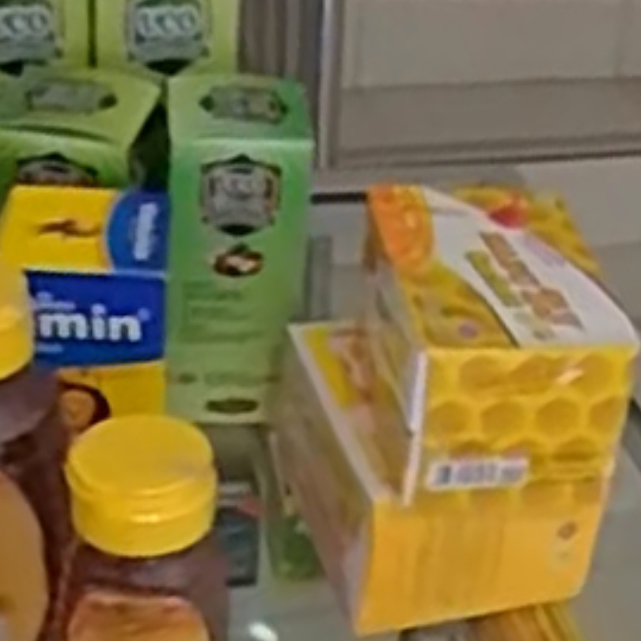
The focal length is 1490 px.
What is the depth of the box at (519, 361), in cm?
49.5
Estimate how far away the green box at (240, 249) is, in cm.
57.3
